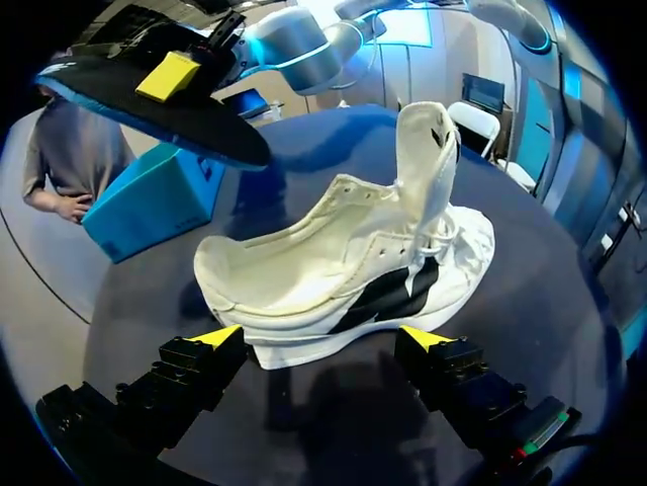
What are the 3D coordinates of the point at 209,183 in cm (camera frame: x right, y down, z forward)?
(-22.7, -13.1, 37.9)

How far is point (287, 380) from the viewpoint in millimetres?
165

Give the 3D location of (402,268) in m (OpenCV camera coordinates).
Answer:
(0.053, 0.013, 0.131)

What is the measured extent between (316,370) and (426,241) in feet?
0.462

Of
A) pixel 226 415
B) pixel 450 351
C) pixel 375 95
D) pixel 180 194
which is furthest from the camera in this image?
pixel 375 95

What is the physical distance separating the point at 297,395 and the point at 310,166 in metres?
0.406

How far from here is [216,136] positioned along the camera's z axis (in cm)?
8.3

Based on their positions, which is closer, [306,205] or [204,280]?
[204,280]

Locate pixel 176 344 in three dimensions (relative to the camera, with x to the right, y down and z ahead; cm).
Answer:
(-5.9, 3.9, 6.5)

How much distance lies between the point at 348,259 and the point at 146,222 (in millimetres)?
369

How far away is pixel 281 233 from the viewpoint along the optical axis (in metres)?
0.161

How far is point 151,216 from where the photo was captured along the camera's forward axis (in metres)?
0.292

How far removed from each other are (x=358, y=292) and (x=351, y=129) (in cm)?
60.5

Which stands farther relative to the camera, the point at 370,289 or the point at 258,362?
the point at 258,362

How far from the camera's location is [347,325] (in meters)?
0.144

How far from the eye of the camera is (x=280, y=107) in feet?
4.714

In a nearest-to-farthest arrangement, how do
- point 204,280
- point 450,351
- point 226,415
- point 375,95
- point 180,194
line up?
point 450,351 → point 204,280 → point 226,415 → point 180,194 → point 375,95

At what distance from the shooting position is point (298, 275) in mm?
177

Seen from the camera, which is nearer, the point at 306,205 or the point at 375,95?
the point at 306,205

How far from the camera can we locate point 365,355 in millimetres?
173

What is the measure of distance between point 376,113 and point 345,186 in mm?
763

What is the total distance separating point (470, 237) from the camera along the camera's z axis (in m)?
0.150

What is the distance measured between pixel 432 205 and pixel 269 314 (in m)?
0.111
